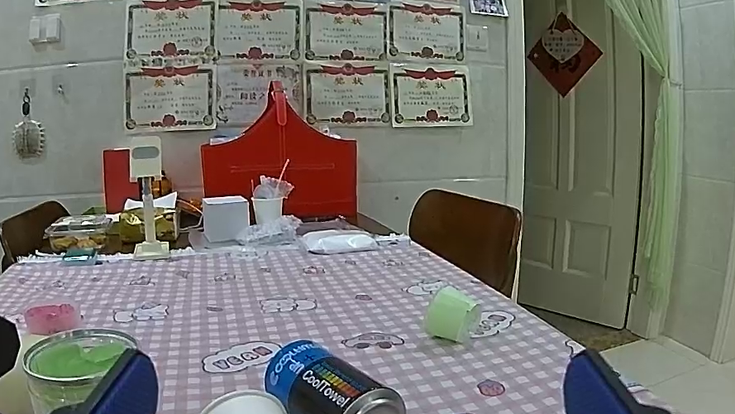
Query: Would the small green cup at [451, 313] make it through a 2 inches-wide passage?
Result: no
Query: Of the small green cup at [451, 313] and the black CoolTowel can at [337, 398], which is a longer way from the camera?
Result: the small green cup
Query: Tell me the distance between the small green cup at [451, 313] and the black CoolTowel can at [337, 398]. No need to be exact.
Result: 10 inches
